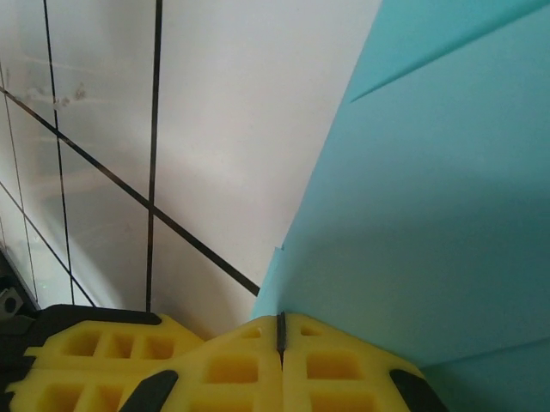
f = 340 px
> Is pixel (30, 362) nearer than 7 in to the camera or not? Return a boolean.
True
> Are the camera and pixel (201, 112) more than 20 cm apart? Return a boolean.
False
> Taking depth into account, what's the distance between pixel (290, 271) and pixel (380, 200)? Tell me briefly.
The distance separating pixel (290, 271) and pixel (380, 200) is roughly 3.2 cm.
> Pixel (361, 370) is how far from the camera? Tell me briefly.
Measured from the camera, pixel (361, 370) is 6.5 cm away.
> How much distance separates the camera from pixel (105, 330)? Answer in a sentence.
The estimated depth of pixel (105, 330) from the camera is 11.6 cm.
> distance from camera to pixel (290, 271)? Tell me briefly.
Along the camera's viewing axis, pixel (290, 271) is 8.8 cm out.
